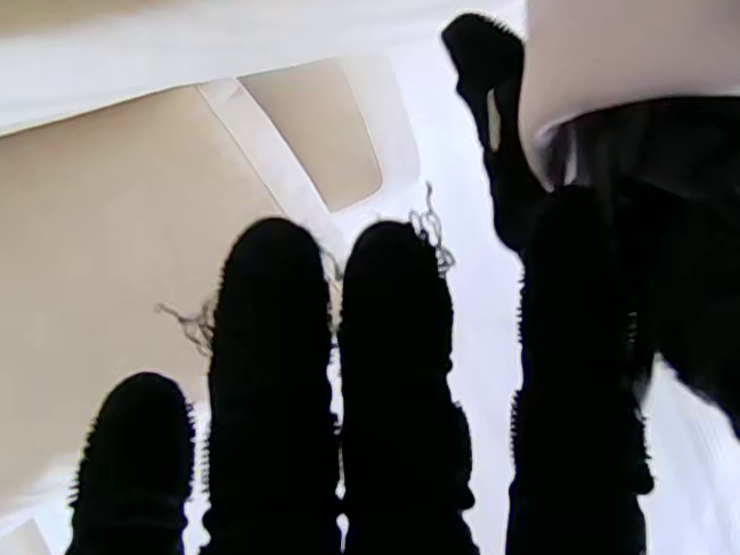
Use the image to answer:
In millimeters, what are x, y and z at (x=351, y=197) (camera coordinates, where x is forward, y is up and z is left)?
(533, 67, 13)

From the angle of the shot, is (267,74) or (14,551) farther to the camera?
(267,74)

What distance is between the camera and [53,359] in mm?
401

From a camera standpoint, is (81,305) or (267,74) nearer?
(81,305)

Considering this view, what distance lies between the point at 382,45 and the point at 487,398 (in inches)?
13.27

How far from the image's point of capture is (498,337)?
1.975 feet

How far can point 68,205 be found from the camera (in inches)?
16.36

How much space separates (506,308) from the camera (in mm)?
612

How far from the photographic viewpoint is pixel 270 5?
1.611 feet

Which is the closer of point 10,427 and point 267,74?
point 10,427

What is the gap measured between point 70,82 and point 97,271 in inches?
4.72

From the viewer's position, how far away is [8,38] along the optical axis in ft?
1.32

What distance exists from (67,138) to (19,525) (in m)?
0.24

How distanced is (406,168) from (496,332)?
181 mm

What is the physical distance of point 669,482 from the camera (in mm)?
646

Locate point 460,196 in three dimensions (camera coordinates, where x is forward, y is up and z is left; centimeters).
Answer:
(59.9, 7.9, -8.9)

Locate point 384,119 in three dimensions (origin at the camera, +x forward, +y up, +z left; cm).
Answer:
(55.8, 14.1, -1.6)

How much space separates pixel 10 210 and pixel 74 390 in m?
0.11

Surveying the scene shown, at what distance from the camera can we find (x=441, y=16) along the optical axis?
0.59 metres

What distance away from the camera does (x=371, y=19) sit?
1.788 ft

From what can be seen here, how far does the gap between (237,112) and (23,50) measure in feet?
0.43
